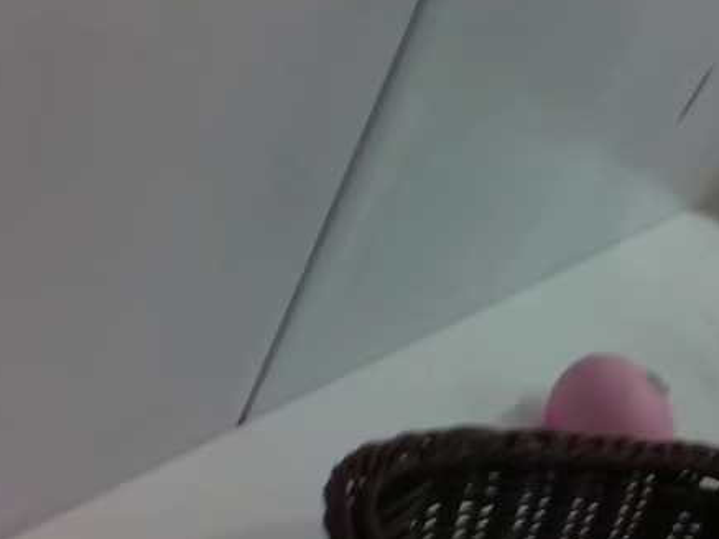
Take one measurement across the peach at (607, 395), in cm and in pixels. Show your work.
Actual span ≈ 5.7 cm
Opposite edges: (552, 391), (669, 400)
Span in the image = sqrt((669 - 552)^2 + (400 - 391)^2) = 117 px
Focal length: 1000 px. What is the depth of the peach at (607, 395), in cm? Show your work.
Distance = focal length * actual span / span in the image = 1000 * 5.7 / 117 = 48.7 cm
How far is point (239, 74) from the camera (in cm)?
30.4
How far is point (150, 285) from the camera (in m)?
0.335
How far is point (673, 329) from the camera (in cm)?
70.0
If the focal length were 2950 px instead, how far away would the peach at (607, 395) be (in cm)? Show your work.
Distance = focal length * actual span / span in the image = 2950 * 5.7 / 117 = 143.7 cm
